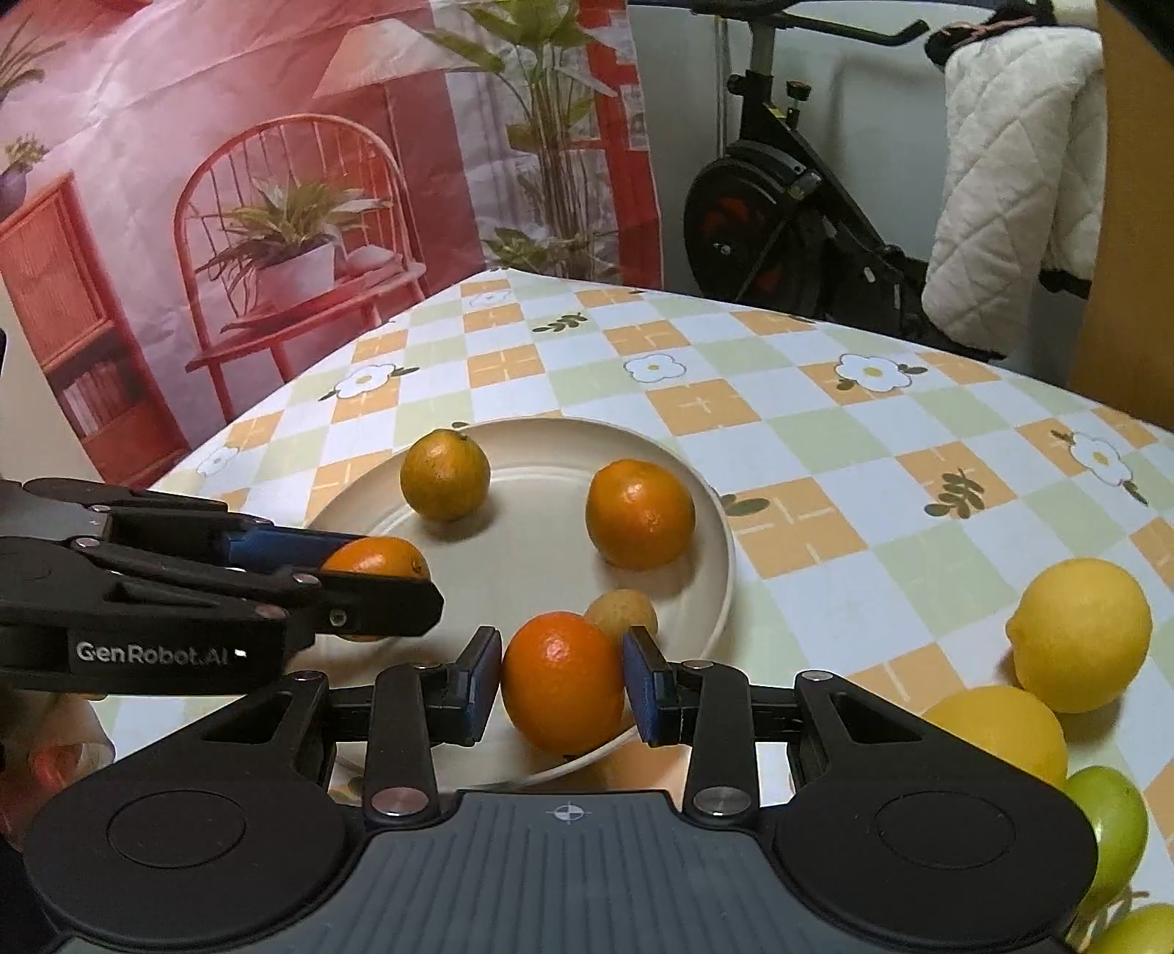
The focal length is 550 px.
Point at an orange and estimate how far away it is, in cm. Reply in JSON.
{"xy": [642, 518], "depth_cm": 20.3}
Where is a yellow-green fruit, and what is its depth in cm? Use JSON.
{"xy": [1009, 723], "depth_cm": 10.1}
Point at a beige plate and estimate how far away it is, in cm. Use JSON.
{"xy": [523, 558], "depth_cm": 24.5}
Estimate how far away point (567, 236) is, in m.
0.98
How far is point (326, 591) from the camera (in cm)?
13.7
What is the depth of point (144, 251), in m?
0.62
